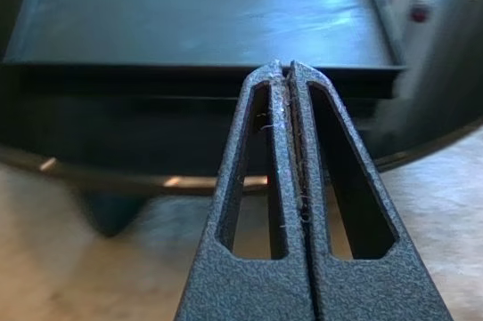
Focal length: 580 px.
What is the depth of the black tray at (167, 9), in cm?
58.6
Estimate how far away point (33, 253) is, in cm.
87.6
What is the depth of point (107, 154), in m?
0.458
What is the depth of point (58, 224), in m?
0.912
